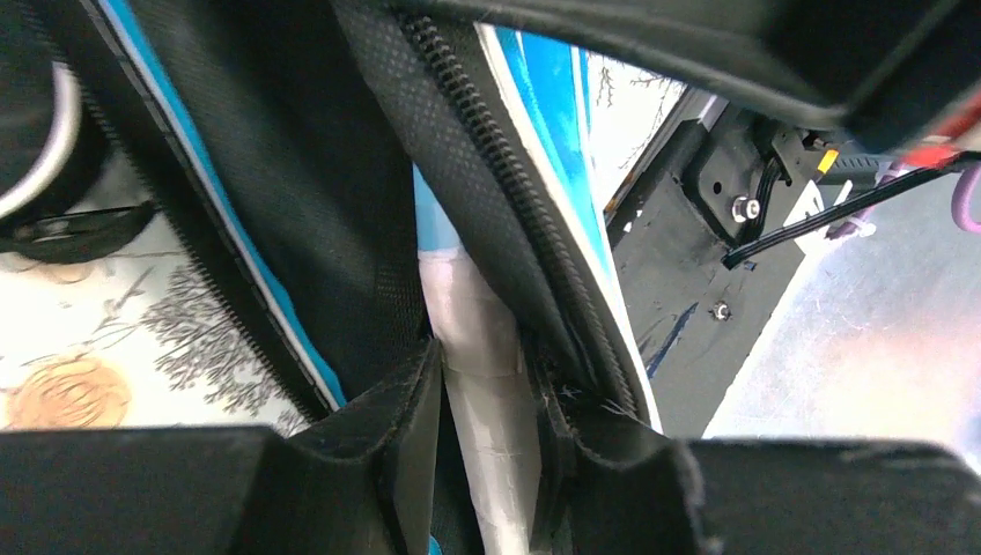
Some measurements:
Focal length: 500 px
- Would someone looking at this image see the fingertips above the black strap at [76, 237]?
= no
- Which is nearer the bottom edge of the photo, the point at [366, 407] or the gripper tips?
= the point at [366, 407]
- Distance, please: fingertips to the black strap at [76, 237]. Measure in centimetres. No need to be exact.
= 12
